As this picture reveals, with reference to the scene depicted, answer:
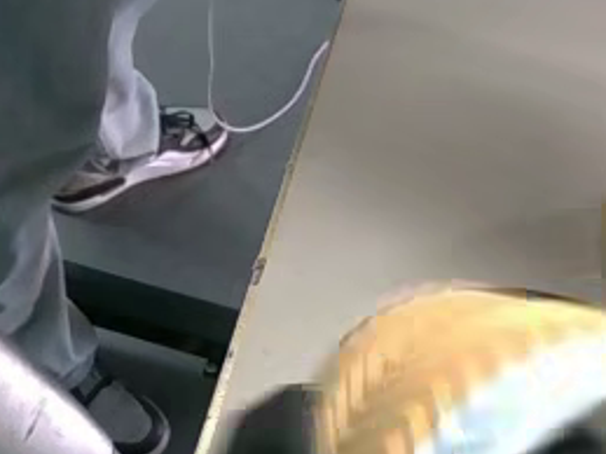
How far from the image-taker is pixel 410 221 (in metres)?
0.336

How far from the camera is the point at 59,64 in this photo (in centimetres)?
69.5

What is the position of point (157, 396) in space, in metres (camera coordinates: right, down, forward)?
(-0.173, 0.203, 1.091)

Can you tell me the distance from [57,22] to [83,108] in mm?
117

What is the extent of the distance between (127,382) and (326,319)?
2.701 feet

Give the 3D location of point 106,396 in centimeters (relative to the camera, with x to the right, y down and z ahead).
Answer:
(-21.9, 19.0, 102.1)

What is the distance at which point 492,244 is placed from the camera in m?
0.335

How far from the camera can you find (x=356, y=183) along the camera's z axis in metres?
0.343

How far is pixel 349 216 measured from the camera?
334 mm

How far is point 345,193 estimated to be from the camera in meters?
0.340

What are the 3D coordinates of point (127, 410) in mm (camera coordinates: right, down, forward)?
(-196, 206, 1022)

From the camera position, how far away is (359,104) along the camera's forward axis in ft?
1.205

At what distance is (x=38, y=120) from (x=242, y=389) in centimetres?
50.2

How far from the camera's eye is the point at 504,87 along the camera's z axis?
38.4cm

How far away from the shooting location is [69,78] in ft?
2.353

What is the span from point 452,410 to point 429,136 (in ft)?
0.974
